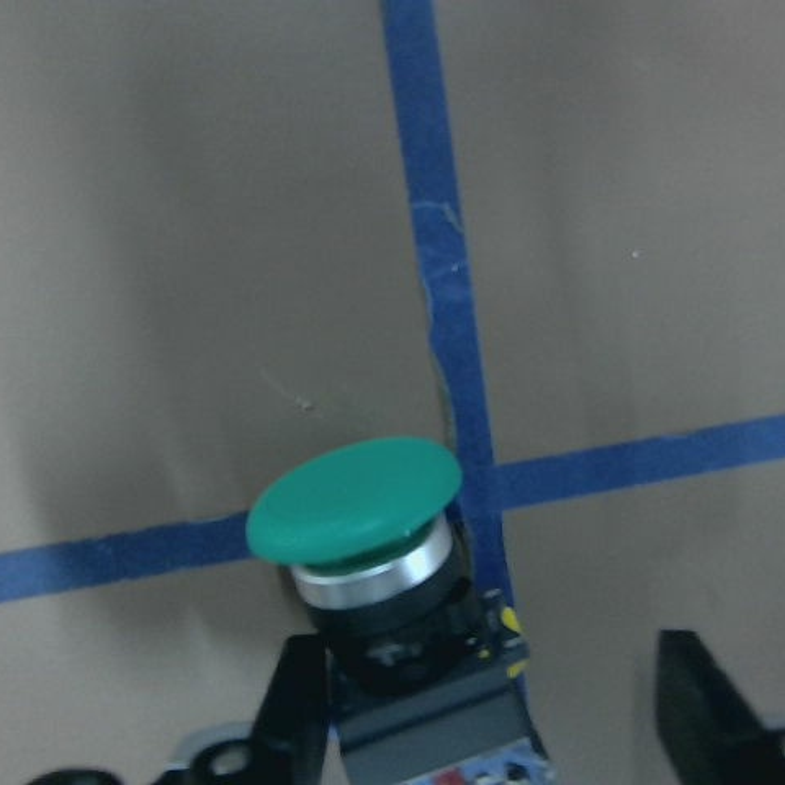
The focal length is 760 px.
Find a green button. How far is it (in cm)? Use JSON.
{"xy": [362, 499], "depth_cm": 12.3}
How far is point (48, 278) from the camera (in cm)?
14.0
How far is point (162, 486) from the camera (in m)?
0.149
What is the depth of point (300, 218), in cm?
14.4
